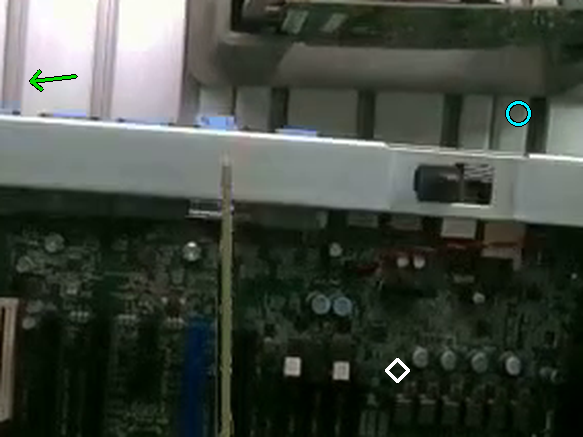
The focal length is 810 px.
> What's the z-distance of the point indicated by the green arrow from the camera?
Roughly 347 millimetres.
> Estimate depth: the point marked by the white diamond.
Roughly 358 millimetres.
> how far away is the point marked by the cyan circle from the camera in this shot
Roughly 389 millimetres.
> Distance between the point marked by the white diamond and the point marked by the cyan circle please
Roughly 131 millimetres.
